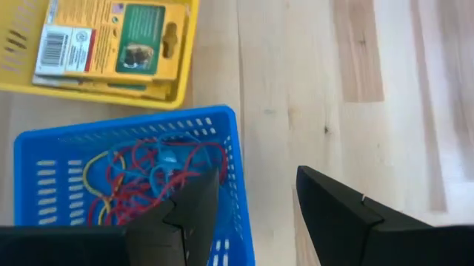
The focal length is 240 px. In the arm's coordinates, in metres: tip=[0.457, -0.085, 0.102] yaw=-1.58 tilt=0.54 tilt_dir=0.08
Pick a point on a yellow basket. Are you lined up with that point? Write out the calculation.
Yellow basket: pixel (24, 13)
Where the gripper would land: (257, 179)
Offset right in the picture: about -0.187 m
Offset up in the picture: about 0.133 m
Picture right, in the arm's axes = (cos(yaw), sin(yaw)) = (cos(-1.58), sin(-1.58)) = (-0.009, -1.000)
Picture up, in the arm's axes = (-sin(yaw), cos(yaw)) = (1.000, -0.009)
Move = offset right * picture right + offset up * picture up = -0.187 * (-0.009, -1.000) + 0.133 * (1.000, -0.009) = (0.135, 0.186) m
Target = tip + move = (0.457, -0.085) + (0.135, 0.186) = (0.592, 0.101) m
Distance to move = sqrt(0.135^2 + 0.186^2) = 0.230 m
Lined up (within 0.02 m)? 0.230 >= 0.02, so no
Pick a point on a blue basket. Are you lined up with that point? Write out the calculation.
Blue basket: pixel (55, 151)
Where the gripper would land: (257, 179)
Offset right in the picture: about -0.155 m
Offset up in the picture: about 0.022 m
Picture right, in the arm's axes = (cos(yaw), sin(yaw)) = (cos(-1.58), sin(-1.58)) = (-0.009, -1.000)
Picture up, in the arm's axes = (-sin(yaw), cos(yaw)) = (1.000, -0.009)
Move = offset right * picture right + offset up * picture up = -0.155 * (-0.009, -1.000) + 0.022 * (1.000, -0.009) = (0.023, 0.155) m
Target = tip + move = (0.457, -0.085) + (0.023, 0.155) = (0.480, 0.070) m
Distance to move = sqrt(0.023^2 + 0.155^2) = 0.157 m
Lined up (within 0.02 m)? 0.157 >= 0.02, so no
